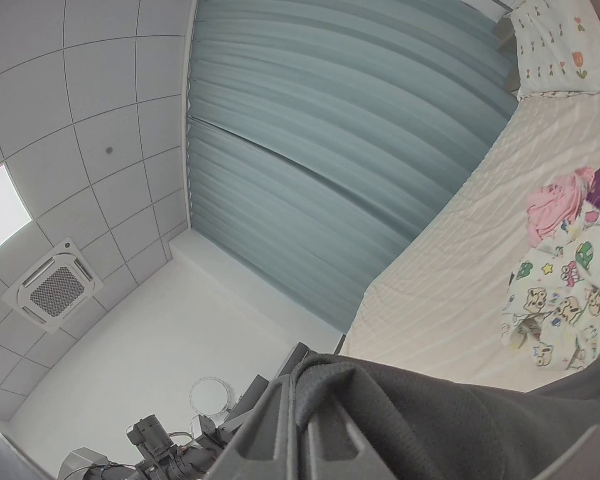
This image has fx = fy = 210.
Is the point at (162, 307) nearer to the camera than the point at (150, 87), or the other way round?
[A] the point at (162, 307)
[B] the point at (150, 87)
B
is the camera less than 10 ft away from the point at (234, 411)
[A] Yes
[B] No
A
I need to know: is the point at (206, 129) nearer the camera than the point at (308, 149) is?
[A] Yes
[B] No
B
What's the camera depth reading for the point at (173, 426)?
[A] 8.3 ft
[B] 5.5 ft
[C] 12.5 ft
[D] 18.8 ft
B
What's the distance from my viewpoint to the point at (179, 366)?
[A] 3.4 ft
[B] 7.1 ft
B
